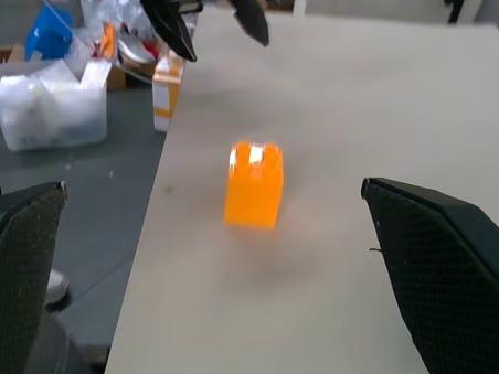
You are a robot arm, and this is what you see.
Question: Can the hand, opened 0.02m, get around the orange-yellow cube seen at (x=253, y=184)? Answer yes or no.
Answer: no

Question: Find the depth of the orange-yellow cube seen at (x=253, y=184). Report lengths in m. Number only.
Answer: 0.243

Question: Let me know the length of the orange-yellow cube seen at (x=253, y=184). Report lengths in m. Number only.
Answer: 0.051

